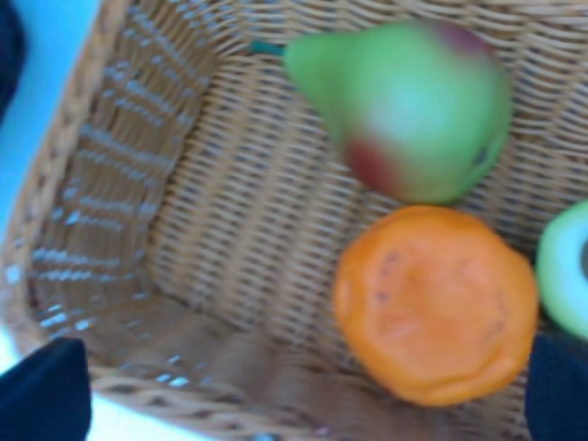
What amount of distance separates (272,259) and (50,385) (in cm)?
15.2

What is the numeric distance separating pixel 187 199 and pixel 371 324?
11.2 centimetres

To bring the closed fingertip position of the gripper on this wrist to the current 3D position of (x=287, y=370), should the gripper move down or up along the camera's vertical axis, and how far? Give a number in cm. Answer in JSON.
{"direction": "down", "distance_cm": 2.7}

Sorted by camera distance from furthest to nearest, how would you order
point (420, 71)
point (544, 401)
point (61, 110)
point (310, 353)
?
1. point (310, 353)
2. point (61, 110)
3. point (420, 71)
4. point (544, 401)

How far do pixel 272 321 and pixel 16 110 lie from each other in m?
0.172

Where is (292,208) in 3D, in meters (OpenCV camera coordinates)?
(0.000, -0.008, 0.251)

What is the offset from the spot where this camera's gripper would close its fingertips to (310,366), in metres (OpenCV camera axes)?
(0.003, 0.028, 0.110)

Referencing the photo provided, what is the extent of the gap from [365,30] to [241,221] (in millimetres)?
98

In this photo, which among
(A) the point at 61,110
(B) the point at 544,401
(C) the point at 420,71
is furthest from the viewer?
(A) the point at 61,110

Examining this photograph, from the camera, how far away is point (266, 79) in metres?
0.264

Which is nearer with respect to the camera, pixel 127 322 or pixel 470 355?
pixel 470 355

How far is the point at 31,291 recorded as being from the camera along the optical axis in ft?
0.649

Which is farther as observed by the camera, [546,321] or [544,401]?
[546,321]

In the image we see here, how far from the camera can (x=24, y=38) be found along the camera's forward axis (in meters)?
0.280

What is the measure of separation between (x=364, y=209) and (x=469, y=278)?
0.235 feet

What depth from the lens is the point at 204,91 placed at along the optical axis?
0.265 m

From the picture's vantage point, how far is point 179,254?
25.1 cm

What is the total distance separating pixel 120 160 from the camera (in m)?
0.230

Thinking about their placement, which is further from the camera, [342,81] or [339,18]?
[339,18]

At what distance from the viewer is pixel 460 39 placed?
18.7cm

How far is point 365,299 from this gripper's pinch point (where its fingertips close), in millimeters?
75

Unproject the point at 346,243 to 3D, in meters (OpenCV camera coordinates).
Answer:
(0.024, 0.008, 0.245)

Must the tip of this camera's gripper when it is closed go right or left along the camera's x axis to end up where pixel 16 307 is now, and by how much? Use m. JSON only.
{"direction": "left", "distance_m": 0.100}

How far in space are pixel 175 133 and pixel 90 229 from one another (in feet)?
0.198

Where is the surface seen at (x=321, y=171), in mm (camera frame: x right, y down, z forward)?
(13, -25, 254)

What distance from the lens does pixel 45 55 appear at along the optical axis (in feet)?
0.955

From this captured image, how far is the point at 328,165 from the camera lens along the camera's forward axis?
25.3 centimetres
